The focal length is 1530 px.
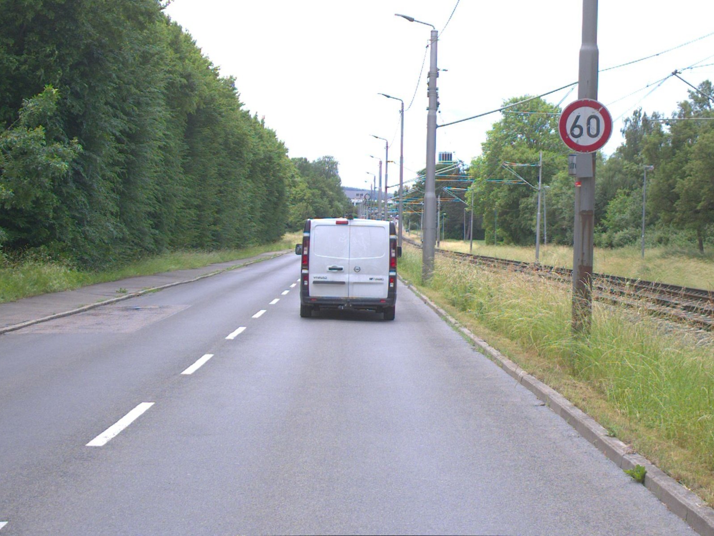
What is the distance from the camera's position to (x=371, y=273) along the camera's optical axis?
28345mm

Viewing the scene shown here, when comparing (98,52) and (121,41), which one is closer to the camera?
(98,52)

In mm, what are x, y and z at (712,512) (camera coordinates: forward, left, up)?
(8311, -1937, -1321)

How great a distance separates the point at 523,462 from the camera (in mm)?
10853

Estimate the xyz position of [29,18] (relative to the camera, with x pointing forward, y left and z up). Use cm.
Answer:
(4471, 957, 722)

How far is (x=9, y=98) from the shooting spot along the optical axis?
141 feet

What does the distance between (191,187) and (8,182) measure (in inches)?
1373

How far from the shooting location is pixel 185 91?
69215mm

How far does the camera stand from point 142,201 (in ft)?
185

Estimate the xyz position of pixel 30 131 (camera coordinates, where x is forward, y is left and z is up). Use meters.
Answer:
(36.95, 7.88, 3.25)

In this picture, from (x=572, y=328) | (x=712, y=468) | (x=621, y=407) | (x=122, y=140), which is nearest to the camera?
(x=712, y=468)

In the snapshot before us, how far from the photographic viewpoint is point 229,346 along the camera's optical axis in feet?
70.5

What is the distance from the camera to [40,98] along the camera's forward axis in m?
43.8

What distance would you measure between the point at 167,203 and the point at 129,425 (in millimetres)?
56960

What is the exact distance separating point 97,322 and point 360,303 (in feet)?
15.7

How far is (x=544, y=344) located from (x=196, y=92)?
5459 cm

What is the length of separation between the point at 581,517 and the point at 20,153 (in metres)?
36.1

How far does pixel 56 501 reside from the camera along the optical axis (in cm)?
879

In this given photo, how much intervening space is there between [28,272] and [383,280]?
11.2m

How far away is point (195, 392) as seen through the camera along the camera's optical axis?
15143mm

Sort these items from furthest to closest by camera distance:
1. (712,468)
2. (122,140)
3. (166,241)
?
(166,241) → (122,140) → (712,468)

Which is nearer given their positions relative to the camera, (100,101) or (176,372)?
(176,372)

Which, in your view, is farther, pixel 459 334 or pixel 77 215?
pixel 77 215
